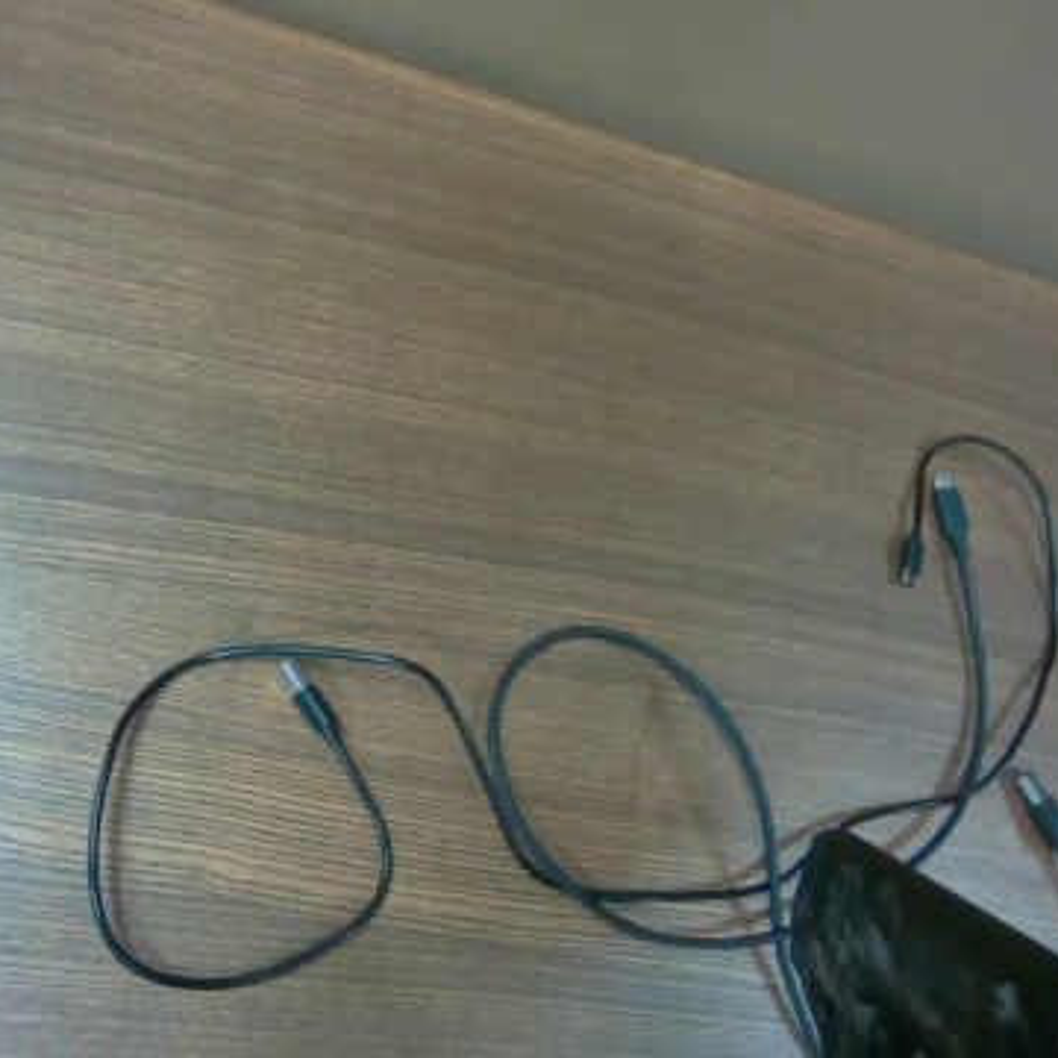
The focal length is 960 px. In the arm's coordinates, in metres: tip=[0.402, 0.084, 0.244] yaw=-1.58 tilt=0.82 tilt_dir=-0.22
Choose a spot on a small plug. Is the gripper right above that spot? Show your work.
Small plug: at (307, 692)
Spot straight below the gripper: (226, 865)
Gap right in the picture: about 0.024 m
Gap up in the picture: about 0.060 m
Picture right, in the arm's axes = (cos(yaw), sin(yaw)) = (cos(-1.58), sin(-1.58)) = (-0.009, -1.000)
Picture up, in the arm's axes = (-sin(yaw), cos(yaw)) = (1.000, -0.009)
Move = gap right * picture right + gap up * picture up = 0.024 * (-0.009, -1.000) + 0.060 * (1.000, -0.009) = (0.060, -0.025) m
New position = tip + move = (0.402, 0.084) + (0.060, -0.025) = (0.462, 0.059) m
Distance to move = sqrt(0.060^2 + (-0.025)^2) = 0.065 m
Lined up (within 0.02 m)? 0.065 >= 0.02, so no
